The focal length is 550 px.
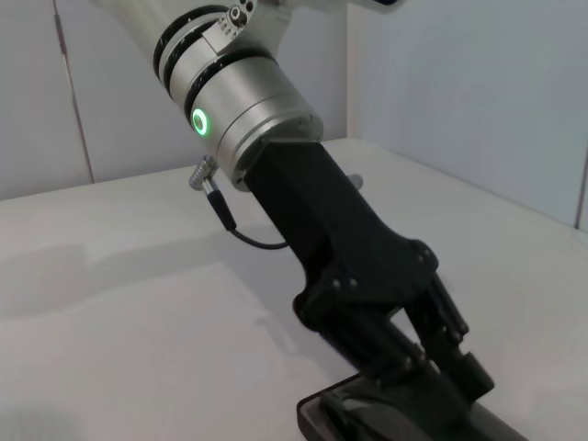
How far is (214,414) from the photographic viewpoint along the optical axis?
0.427 meters

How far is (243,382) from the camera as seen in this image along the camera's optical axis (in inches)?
17.95

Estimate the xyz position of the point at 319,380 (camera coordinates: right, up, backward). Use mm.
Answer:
(16, -130, -456)

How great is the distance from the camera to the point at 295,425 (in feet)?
1.363

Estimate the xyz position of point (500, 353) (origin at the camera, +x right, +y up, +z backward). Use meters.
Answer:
(0.172, -0.113, -0.483)

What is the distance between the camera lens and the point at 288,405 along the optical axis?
43.4 centimetres

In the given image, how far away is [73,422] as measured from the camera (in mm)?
423

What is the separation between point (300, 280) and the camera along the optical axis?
0.584 m

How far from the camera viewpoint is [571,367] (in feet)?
1.526

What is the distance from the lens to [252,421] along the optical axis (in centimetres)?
42.0

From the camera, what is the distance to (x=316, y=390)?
0.445 metres
